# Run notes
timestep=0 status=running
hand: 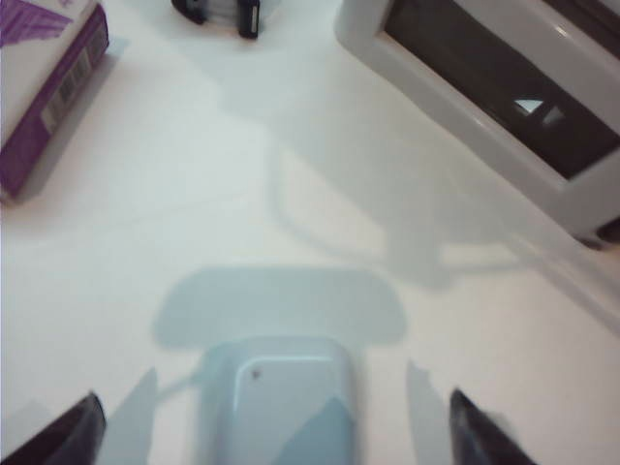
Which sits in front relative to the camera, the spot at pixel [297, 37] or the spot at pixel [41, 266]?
The spot at pixel [41, 266]
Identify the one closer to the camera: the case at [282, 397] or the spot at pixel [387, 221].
The case at [282, 397]
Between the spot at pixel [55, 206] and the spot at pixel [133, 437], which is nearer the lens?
The spot at pixel [133, 437]
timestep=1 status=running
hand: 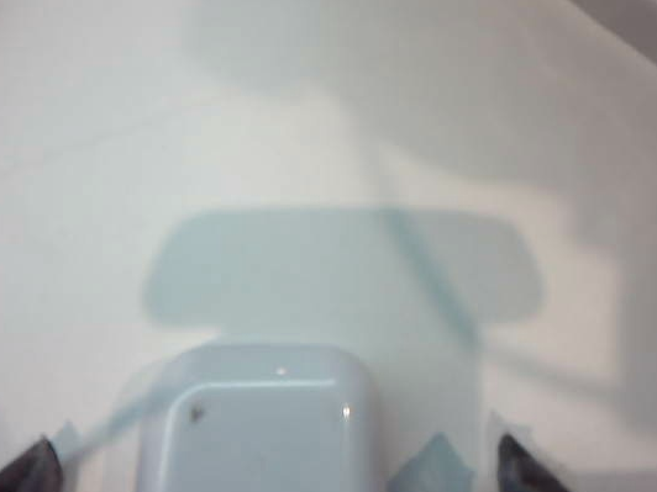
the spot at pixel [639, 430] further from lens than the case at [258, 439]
Yes
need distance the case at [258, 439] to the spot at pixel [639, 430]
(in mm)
81 mm
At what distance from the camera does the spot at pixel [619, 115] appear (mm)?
140 mm
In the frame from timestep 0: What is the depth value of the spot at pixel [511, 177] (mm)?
197 mm
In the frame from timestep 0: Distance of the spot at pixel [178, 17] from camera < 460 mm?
Yes
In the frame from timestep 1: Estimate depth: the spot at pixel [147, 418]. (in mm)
110 mm
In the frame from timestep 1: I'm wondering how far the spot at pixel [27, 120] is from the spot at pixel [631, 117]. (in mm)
144 mm
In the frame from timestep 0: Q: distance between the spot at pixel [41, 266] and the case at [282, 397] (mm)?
90 mm
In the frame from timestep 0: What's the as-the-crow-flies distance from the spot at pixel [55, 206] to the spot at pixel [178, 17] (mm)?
100 mm
